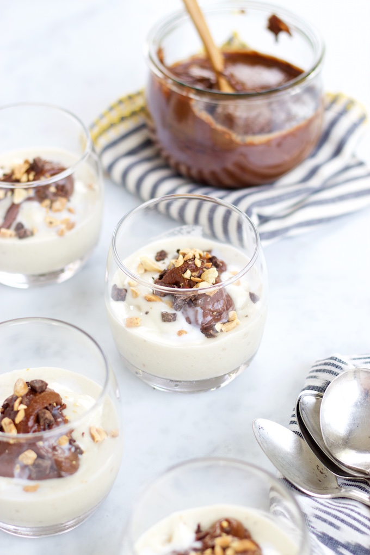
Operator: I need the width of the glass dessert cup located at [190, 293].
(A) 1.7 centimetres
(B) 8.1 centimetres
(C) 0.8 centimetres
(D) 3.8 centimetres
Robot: B
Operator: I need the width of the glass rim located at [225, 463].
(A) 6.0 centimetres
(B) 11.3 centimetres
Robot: A
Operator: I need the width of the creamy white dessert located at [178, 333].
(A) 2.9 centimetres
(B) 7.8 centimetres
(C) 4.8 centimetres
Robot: B
